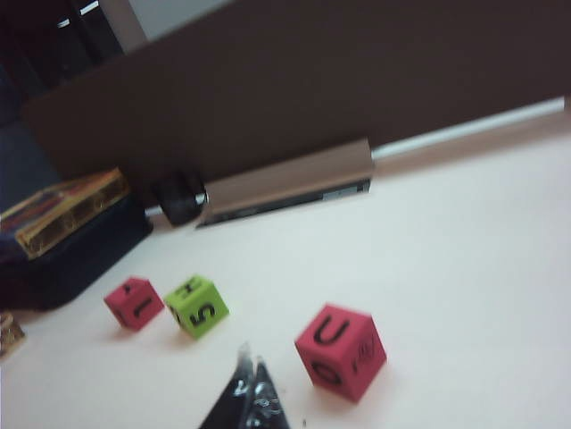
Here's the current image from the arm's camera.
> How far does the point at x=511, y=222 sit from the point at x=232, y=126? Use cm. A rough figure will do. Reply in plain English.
About 54 centimeters, straight-line.
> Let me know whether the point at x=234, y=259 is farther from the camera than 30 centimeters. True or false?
true
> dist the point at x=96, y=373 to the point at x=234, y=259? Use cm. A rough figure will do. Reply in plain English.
It's about 24 centimeters.
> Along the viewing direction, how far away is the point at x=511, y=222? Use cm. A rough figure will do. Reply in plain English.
Its depth is about 47 centimeters.
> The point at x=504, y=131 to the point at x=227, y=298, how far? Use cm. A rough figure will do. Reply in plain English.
approx 53 centimeters
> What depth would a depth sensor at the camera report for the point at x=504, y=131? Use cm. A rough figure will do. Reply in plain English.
Its depth is about 69 centimeters.
